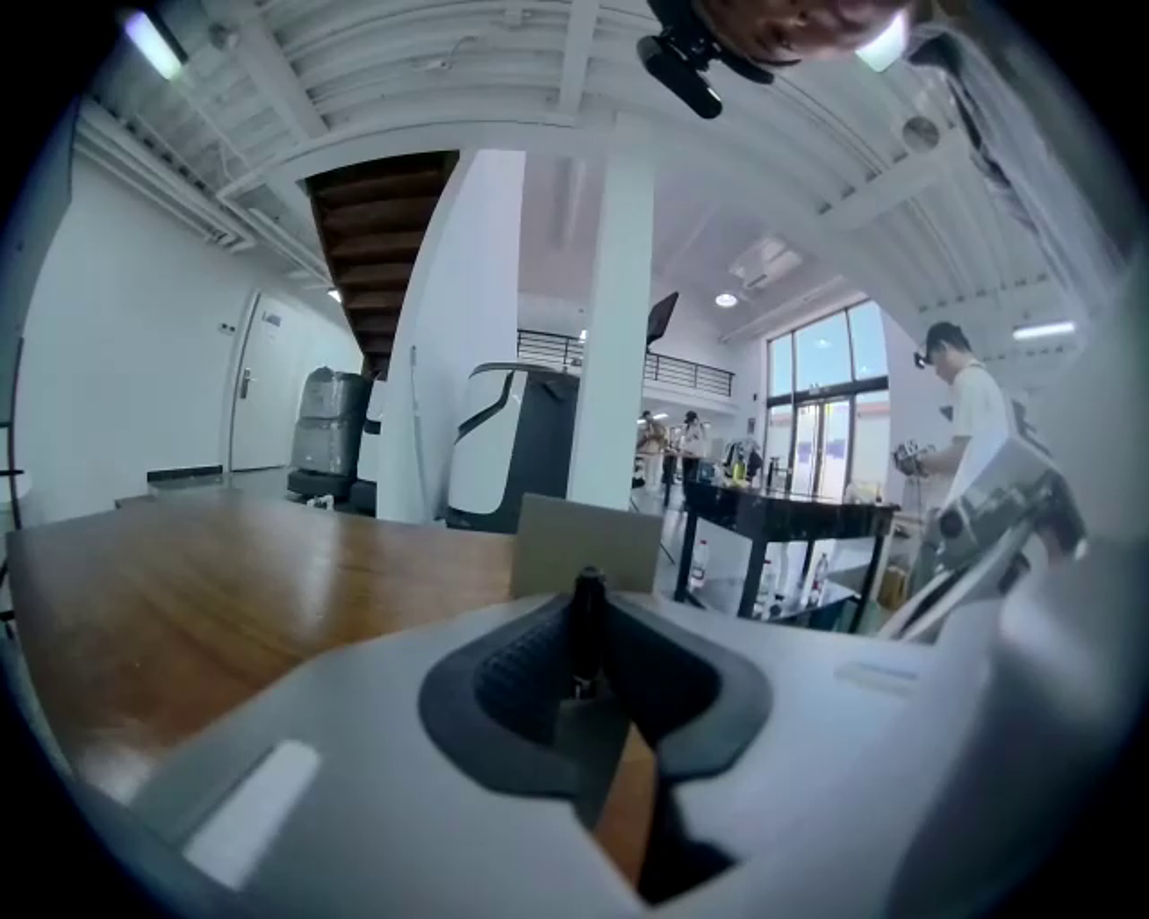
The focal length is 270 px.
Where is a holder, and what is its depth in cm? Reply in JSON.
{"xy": [575, 539], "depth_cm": 14.1}
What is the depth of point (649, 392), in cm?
663.5
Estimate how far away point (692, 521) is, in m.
1.17
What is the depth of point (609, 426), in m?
0.94
